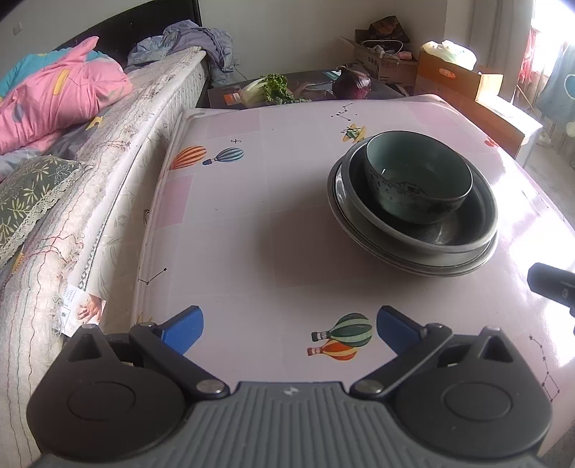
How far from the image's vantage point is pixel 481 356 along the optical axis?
0.067m

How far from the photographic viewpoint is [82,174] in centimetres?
30.3

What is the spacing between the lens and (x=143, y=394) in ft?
0.171

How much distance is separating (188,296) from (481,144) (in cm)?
54.5

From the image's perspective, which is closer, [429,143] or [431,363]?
[431,363]

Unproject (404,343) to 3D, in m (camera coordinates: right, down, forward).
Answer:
(0.050, 0.043, 0.103)

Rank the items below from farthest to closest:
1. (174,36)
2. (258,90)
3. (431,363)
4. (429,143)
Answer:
(174,36)
(258,90)
(429,143)
(431,363)

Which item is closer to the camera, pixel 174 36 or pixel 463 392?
pixel 463 392

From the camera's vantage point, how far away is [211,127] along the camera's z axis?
454 millimetres

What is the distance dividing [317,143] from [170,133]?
51.0 cm

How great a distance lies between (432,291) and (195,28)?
1.684 m

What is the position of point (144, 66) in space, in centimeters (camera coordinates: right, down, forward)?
(-69.8, -85.7, 92.9)

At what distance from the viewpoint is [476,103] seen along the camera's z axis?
745 millimetres

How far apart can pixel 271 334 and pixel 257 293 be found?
0.041 m

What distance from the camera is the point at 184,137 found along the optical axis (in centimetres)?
45.0

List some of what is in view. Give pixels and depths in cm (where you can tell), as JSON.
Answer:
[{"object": "dark dish", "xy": [453, 234], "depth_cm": 23.8}, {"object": "pink blanket", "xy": [54, 94]}, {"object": "bench", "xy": [234, 223], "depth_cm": 29.5}, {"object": "purple cabbage", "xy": [351, 85], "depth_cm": 55.4}, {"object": "flat plate", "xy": [413, 265], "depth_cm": 21.0}, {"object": "green bowl", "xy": [419, 176], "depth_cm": 27.6}]

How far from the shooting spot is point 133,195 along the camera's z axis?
445 millimetres

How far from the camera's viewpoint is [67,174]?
29.5 cm
